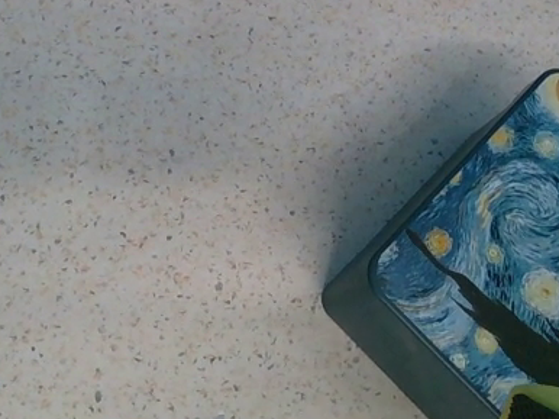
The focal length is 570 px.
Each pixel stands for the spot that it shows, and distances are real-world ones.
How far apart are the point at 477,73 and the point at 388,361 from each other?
0.22 meters

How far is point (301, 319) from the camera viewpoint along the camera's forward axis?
31.9 cm

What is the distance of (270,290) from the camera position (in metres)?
0.32

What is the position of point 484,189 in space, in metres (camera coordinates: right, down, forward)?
(0.097, -0.010, 0.283)

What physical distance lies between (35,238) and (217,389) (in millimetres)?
128

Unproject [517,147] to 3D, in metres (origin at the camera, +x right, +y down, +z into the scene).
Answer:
(0.118, -0.031, 0.296)

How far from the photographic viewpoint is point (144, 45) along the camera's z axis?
34.9 cm

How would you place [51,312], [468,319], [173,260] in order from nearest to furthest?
1. [468,319]
2. [51,312]
3. [173,260]

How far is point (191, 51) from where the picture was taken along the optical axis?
35.6 cm

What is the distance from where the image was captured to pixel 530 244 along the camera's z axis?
280mm

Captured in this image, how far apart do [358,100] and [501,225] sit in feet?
0.44

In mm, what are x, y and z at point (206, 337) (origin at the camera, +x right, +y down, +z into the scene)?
(-40, 69, 302)

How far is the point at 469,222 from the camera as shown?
0.28 meters

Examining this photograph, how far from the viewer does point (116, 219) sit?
0.31 meters

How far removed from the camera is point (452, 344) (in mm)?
255

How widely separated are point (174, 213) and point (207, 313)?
6.0cm

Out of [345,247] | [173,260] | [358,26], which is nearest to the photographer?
[173,260]

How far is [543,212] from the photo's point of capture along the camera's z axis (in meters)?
0.29

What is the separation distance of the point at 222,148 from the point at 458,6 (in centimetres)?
21.2

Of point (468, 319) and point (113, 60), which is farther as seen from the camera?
point (113, 60)

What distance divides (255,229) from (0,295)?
14.4 cm

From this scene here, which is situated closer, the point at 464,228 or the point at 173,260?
the point at 464,228
